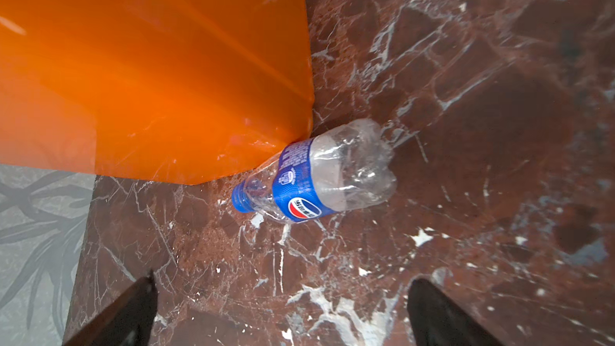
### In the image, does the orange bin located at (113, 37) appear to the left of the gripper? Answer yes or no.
Yes.

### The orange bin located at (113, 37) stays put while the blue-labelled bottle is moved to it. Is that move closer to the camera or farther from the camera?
Closer.

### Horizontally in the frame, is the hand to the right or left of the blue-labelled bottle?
Left.

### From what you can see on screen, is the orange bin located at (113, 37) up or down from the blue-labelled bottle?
Up.

